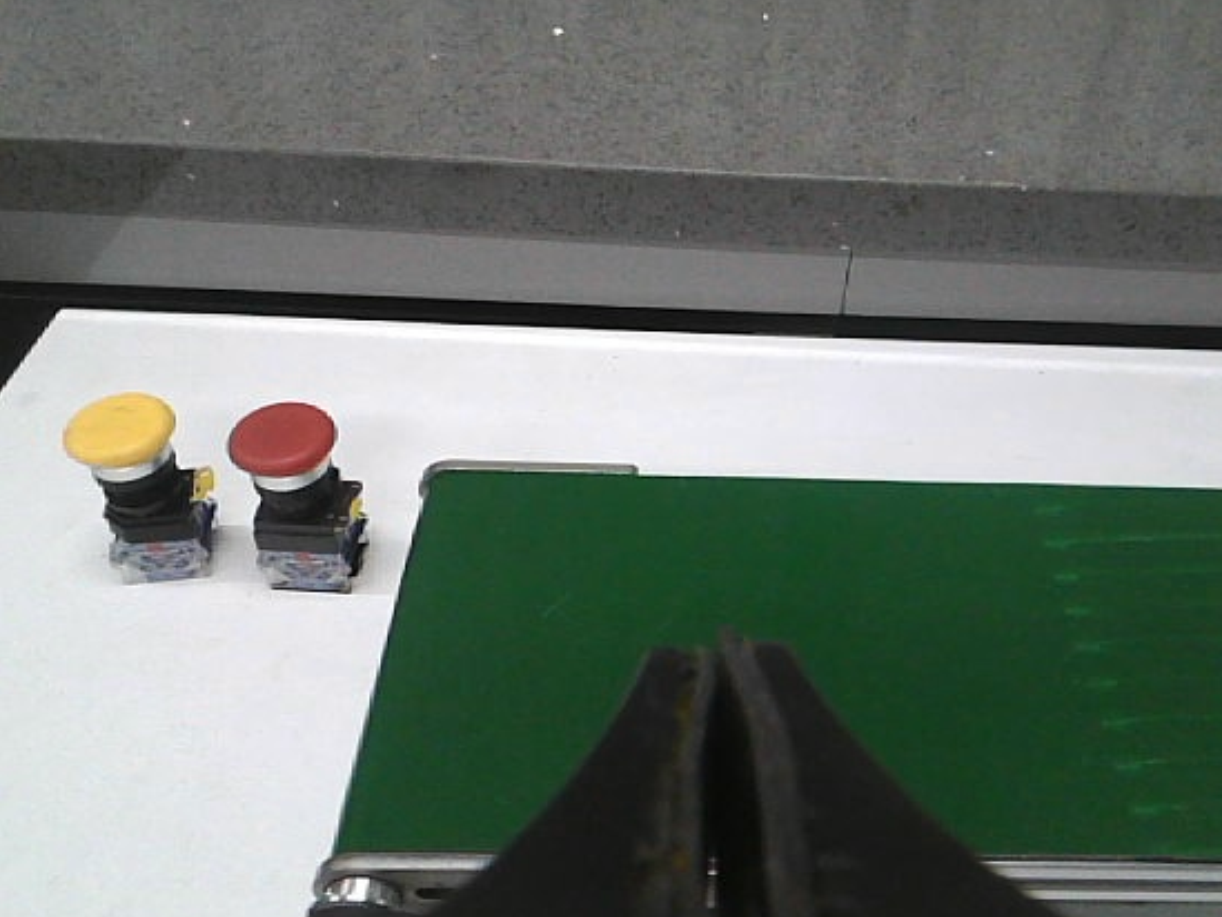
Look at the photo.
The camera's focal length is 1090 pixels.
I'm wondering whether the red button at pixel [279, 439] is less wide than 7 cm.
yes
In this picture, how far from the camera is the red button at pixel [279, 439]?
Maybe 40.6 cm.
